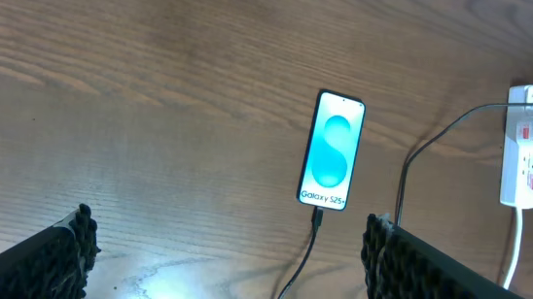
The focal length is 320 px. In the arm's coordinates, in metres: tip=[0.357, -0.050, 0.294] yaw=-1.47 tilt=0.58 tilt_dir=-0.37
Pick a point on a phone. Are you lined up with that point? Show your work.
Phone: pixel (323, 188)
Spot straight below the gripper: (159, 165)
Gap right in the image ≈ 0.222 m
Gap up in the image ≈ -0.033 m
Image right, in the arm's axes = (cos(yaw), sin(yaw)) = (cos(-1.47), sin(-1.47)) = (0.101, -0.995)
Image up, in the arm's axes = (-sin(yaw), cos(yaw)) = (0.995, 0.101)
Move = gap right × image right + gap up × image up = 0.222 × (0.101, -0.995) + (-0.033) × (0.995, 0.101) = (-0.010, -0.224) m
Target = tip + move = (0.357, -0.050) + (-0.010, -0.224) = (0.347, -0.274) m
Distance to move = √((-0.010)² + (-0.224)²) = 0.224 m
Lined up (within 0.02 m)? 0.224 ≥ 0.02, so no
